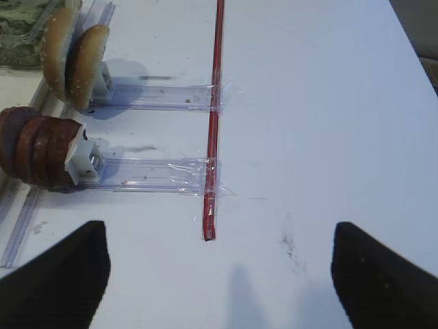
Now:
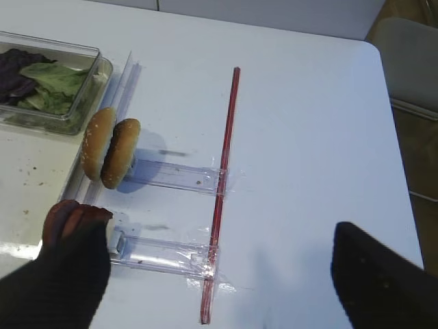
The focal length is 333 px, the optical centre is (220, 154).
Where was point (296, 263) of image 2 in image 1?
[313, 168]
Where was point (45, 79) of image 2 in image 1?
[5, 14]
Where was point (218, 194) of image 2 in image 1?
[212, 109]
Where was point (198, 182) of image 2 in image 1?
[188, 101]
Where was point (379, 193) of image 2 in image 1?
[399, 91]
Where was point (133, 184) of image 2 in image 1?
[112, 110]
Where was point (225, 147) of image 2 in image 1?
[215, 67]
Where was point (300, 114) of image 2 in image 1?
[296, 30]
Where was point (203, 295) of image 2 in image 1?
[204, 210]
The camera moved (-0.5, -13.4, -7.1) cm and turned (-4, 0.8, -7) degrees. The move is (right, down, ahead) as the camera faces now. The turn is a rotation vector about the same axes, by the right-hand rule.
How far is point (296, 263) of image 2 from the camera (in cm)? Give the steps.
Same point in image 1: (313, 168)
Lens distortion: small
Without the rotation = (313, 168) rotated by (4, -0.8, 7) degrees = (307, 156)
Disparity in y = 156 - 263 = -107 px
Pixels from centre = 156 - 154 = 2 px
Depth = (focal length · move down - pixels from centre · move ahead) / disparity = (333 · (-13.4) - 2 · (-7.1)) / (-107) = (-4462.2 - (-14.2)) / (-107) = -4448 / (-107) = 41.6 cm
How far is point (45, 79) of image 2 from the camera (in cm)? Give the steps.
Same point in image 1: (5, 14)
Lens distortion: small
Without the rotation = (5, 14) rotated by (4, -0.8, 7) degrees = (12, -43)
Disparity in y = -43 - 79 = -122 px
Pixels from centre = -43 - 154 = -197 px
Depth = (focal length · move down - pixels from centre · move ahead) / disparity = (333 · (-13.4) - (-197) · (-7.1)) / (-122) = (-4462.2 - 1398.7) / (-122) = -5860.9 / (-122) = 48.0 cm
